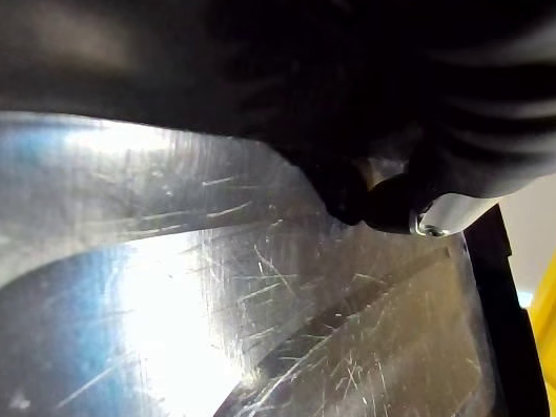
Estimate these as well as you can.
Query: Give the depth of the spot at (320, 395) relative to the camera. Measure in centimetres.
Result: ~9.0 cm
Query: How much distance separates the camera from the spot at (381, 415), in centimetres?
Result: ~10.1 cm
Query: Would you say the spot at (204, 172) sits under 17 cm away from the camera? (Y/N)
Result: Y
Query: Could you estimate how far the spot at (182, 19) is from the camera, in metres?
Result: ~0.070 m
